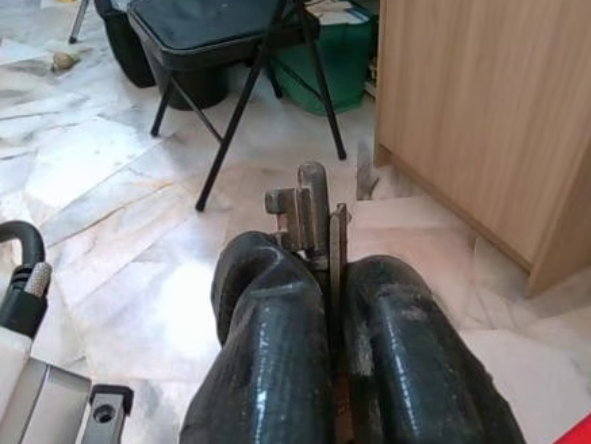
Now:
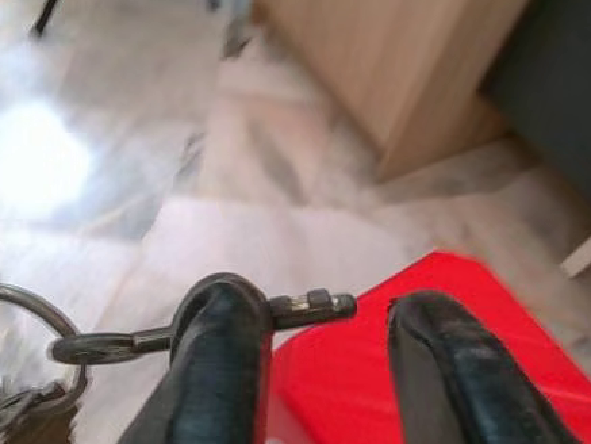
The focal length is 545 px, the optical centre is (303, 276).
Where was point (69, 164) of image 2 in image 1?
hidden
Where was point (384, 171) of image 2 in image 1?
[534, 285]
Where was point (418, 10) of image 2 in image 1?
[546, 134]
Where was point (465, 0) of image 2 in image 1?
out of view
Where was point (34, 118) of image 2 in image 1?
[202, 282]
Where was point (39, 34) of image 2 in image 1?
[201, 209]
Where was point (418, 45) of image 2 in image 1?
[551, 165]
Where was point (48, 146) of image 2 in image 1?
hidden
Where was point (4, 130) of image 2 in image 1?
[180, 296]
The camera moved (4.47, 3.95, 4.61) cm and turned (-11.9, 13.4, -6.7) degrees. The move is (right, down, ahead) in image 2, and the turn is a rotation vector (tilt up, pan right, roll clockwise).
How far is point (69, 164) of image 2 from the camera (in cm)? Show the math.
Same point in image 1: hidden, so can't triangulate
Depth by eye ≈ 106.1 cm
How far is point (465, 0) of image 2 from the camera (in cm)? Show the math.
Same point in image 1: out of view, so can't triangulate
Depth by eye ≈ 84.2 cm
